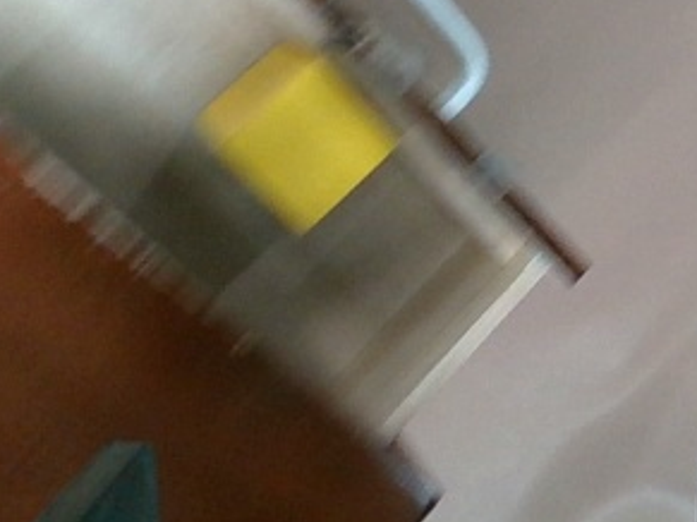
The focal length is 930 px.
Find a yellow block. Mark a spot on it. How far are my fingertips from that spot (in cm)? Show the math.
Where the fingertips would meet: at (428, 481), depth: about 16.4 cm
Yellow block: at (291, 125), depth: about 35.4 cm
Ahead = object depth - fingertip depth = 35.4 - 16.4 = 19.0 cm
Right of the fingertips: about -6.4 cm
Down from the fingertips: about -6.4 cm
Straight-line distance = sqrt(ahead^2 + right^2 + down^2) = sqrt(19.0^2 + (-6.4)^2 + (-6.4)^2) = 21.0 cm
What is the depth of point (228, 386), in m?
0.32
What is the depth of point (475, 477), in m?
0.64
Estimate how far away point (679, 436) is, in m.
0.72
